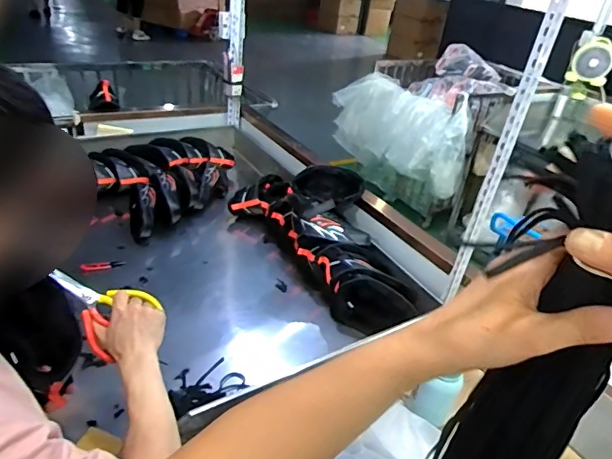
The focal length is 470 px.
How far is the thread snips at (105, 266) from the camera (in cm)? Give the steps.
Endpoints: (79, 268), (125, 264)
Physical size ≈ 11.4 cm
Size in pixels = √((125 − 79)² + (268 − 264)²) = 46 px
Depth = focal length × physical size / size in pixels = 470 × 11.4 / 46 = 116.5 cm
